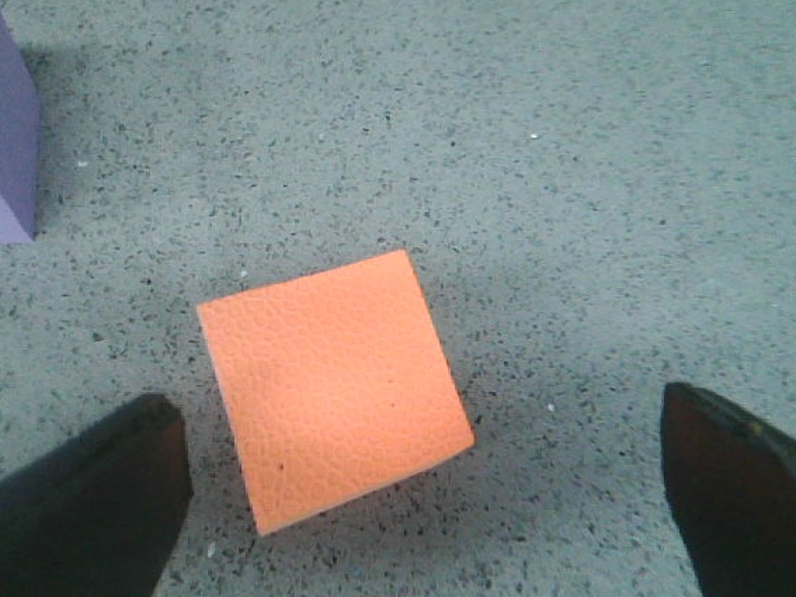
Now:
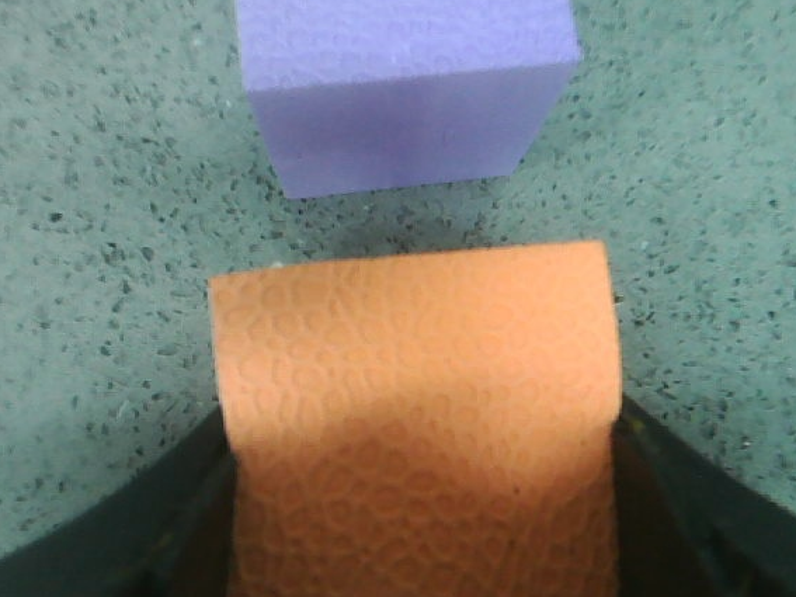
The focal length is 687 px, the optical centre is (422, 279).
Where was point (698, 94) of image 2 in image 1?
[202, 193]
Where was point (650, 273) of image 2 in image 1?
[133, 320]
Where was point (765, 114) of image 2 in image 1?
[252, 211]
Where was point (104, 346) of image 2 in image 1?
out of view
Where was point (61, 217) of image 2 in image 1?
out of view
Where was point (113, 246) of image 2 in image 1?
out of view
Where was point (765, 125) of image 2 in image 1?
[250, 218]
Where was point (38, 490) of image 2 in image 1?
out of view
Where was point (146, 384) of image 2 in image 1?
out of view
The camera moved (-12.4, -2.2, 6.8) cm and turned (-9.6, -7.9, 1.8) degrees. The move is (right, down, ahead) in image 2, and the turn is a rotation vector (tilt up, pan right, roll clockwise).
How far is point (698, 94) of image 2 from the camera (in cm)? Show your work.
Same point in image 1: (202, 193)
Lens distortion: small
Without the rotation = (202, 193) rotated by (9.6, 7.9, -1.8) degrees = (293, 83)
Parallax in x = 293 - 698 = -405 px
Pixels from centre = 293 - 422 = -129 px
Depth = (focal length * move right - pixels from centre * move ahead) / parallax = (687 * (-12.4) - (-129) * 6.8) / (-405) = (-8518.8 - (-877.2)) / (-405) = -7641.6 / (-405) = 18.9 cm
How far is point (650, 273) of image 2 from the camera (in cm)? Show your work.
Same point in image 1: (133, 320)
Lens distortion: small
Without the rotation = (133, 320) rotated by (9.6, 7.9, -1.8) degrees = (238, 212)
Parallax in x = 238 - 650 = -412 px
Pixels from centre = 238 - 422 = -184 px
Depth = (focal length * move right - pixels from centre * move ahead) / parallax = (687 * (-12.4) - (-184) * 6.8) / (-412) = (-8518.8 - (-1251.2)) / (-412) = -7267.6 / (-412) = 17.6 cm
